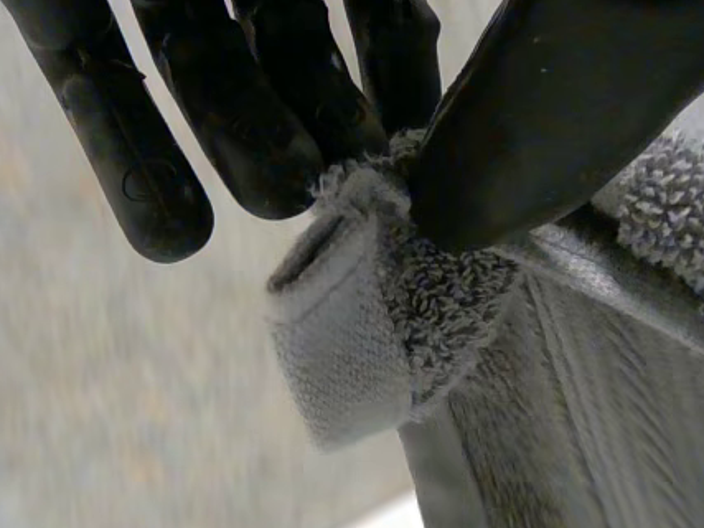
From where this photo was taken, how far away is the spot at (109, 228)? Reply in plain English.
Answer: About 581 millimeters.
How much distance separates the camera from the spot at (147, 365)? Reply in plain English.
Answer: I'd estimate 592 millimeters.
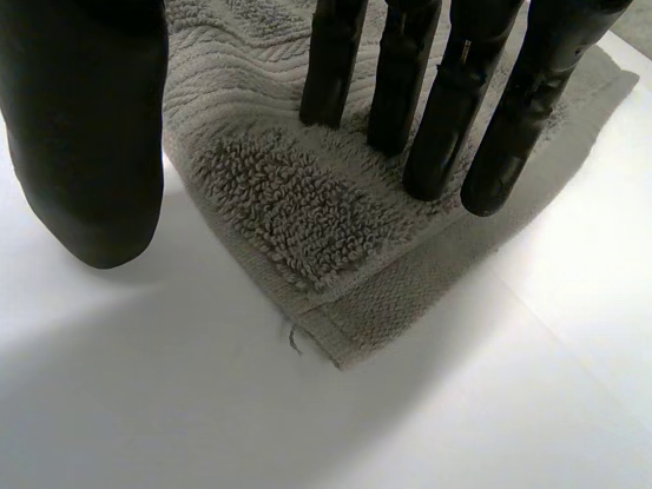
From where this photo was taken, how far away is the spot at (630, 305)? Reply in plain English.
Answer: About 174 millimeters.
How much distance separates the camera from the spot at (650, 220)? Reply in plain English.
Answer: I'd estimate 220 millimeters.
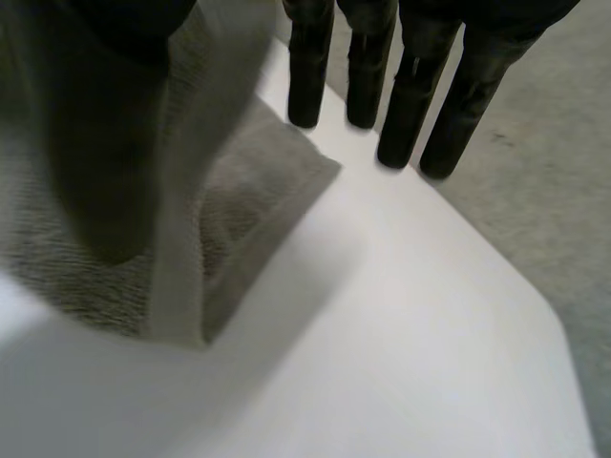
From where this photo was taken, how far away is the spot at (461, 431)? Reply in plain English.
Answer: About 239 millimeters.
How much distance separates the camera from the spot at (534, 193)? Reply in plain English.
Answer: I'd estimate 493 millimeters.
